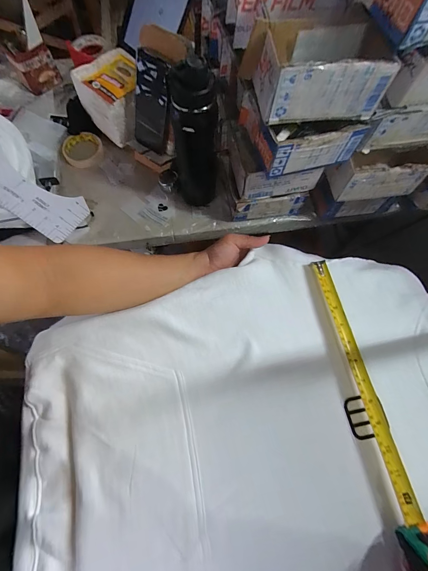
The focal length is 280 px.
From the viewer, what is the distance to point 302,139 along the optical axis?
15.92 inches

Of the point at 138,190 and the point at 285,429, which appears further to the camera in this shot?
the point at 138,190

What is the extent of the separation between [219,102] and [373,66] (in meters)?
0.302

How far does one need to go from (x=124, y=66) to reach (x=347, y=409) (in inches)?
30.03

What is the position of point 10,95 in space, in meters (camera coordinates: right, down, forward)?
(-0.543, -0.505, 0.754)

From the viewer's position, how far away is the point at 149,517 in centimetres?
32.2

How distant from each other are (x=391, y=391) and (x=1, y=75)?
1152 mm

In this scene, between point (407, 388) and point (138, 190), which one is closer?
point (407, 388)

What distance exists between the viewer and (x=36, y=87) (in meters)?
0.741

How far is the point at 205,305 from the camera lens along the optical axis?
0.409 meters

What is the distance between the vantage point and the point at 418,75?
0.366 meters

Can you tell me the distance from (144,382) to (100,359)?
6.8cm

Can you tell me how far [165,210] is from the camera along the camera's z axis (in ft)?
2.097

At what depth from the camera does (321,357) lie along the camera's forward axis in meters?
0.387

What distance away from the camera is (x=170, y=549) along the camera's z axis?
1.022ft

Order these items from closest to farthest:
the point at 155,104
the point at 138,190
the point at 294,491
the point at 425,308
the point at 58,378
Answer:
the point at 294,491
the point at 58,378
the point at 425,308
the point at 155,104
the point at 138,190

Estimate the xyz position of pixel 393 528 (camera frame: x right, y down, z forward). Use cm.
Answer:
(20.3, 27.6, 32.1)

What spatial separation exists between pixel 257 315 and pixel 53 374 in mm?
290

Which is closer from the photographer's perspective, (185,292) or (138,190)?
(185,292)

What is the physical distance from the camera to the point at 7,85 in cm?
75.8

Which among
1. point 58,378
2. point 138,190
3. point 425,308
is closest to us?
point 58,378

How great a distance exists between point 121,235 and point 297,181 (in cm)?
37.3

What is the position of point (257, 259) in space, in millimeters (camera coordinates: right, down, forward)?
(68, -41, 446)
